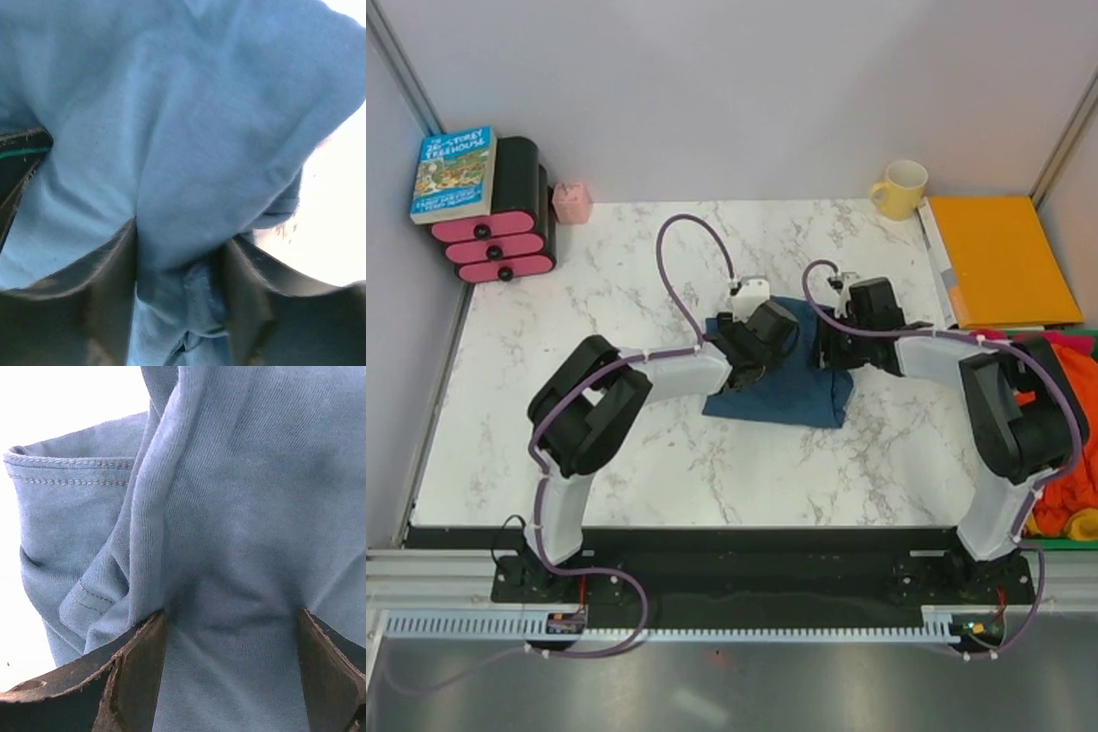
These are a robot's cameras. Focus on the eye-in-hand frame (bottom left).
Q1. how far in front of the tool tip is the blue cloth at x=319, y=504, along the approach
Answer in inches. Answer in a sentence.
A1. The forward distance from the fingertips along the approach axis to the blue cloth at x=319, y=504 is 0.9 in.

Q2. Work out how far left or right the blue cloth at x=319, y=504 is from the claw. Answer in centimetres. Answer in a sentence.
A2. The lateral shift required before the jaws line up with the blue cloth at x=319, y=504 is 3.3 cm right.

